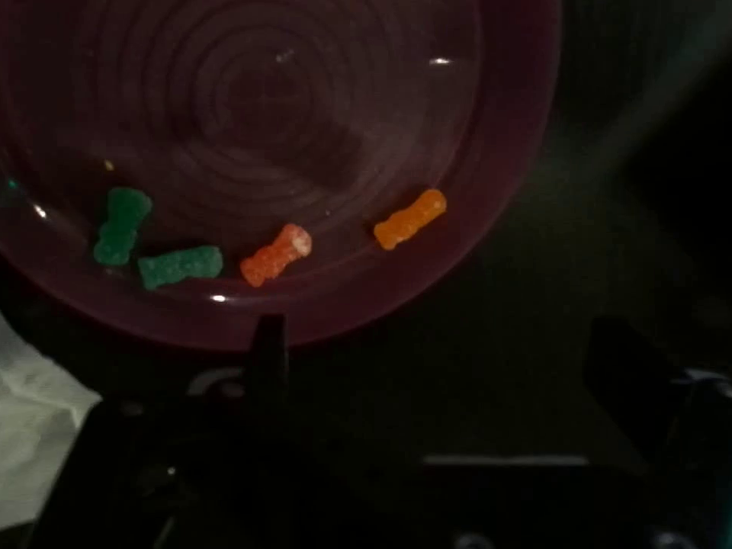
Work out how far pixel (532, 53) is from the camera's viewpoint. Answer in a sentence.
I'd say 195 mm.
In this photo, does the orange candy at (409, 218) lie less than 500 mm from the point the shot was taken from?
Yes.
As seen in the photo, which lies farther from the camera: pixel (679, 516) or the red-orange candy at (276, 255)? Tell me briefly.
Looks like the red-orange candy at (276, 255).
